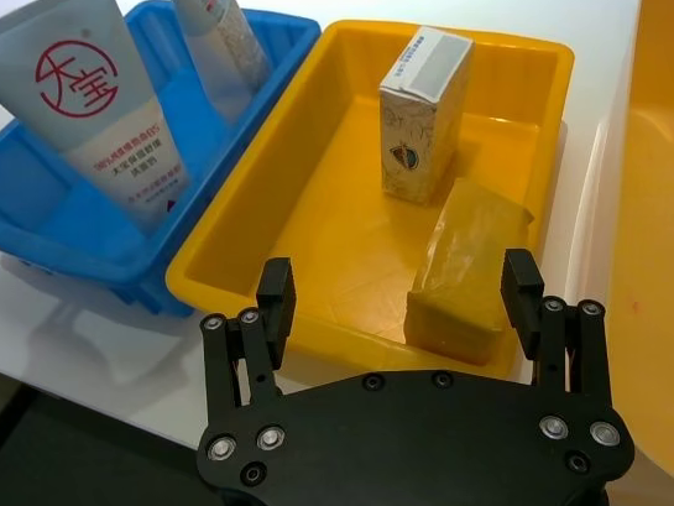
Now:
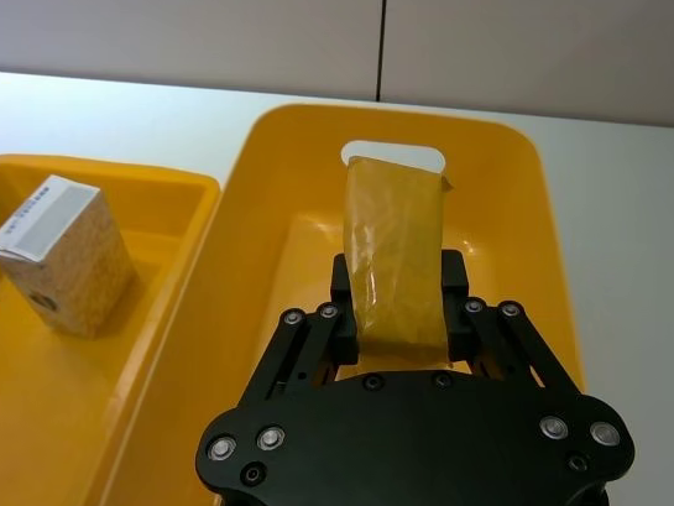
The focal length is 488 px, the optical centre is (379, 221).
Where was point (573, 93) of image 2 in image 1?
out of view
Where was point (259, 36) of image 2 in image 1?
out of view
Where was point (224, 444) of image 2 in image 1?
on the gripper
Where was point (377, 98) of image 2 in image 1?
out of view
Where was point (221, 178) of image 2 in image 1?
hidden
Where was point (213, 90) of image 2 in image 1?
out of view
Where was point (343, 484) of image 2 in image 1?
on the gripper
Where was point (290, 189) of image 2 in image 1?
[633, 72]
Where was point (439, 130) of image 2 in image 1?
out of view
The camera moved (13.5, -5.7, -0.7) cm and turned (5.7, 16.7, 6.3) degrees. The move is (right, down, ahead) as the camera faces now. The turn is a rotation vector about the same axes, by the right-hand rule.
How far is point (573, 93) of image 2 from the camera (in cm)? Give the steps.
Match in image 1: out of view, so can't triangulate
Depth by eye ≈ 47.8 cm
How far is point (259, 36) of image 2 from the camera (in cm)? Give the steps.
Match in image 1: out of view, so can't triangulate
Depth by eye ≈ 48.8 cm
